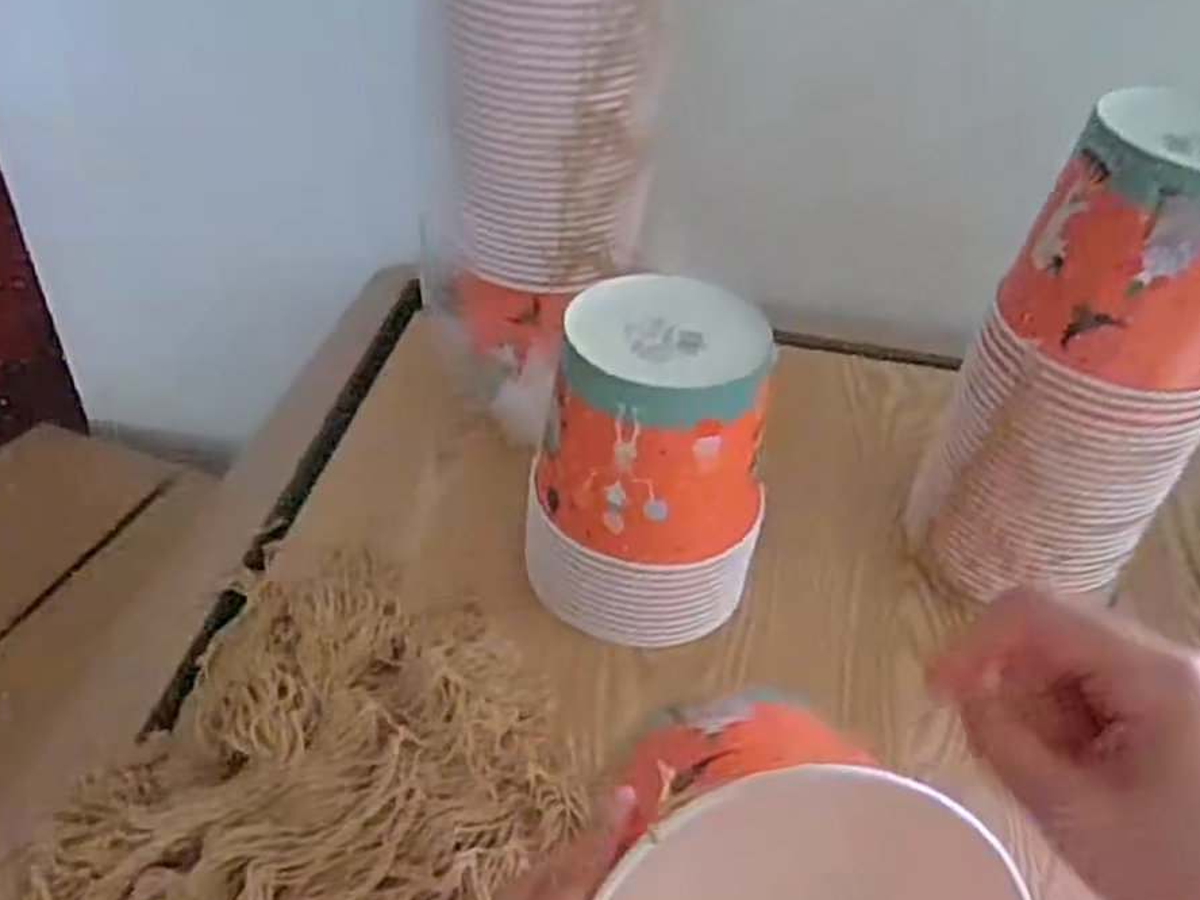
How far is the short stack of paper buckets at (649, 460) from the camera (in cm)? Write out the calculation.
Endpoints: (670, 275), (638, 649)
Physical size ≈ 25.8 cm
Size in pixels = √((670 - 638)² + (649 - 275)²) = 375 px
Focal length ≈ 980 px
Depth = focal length · physical size / size in pixels = 980 · 25.8 / 375 = 67.4 cm
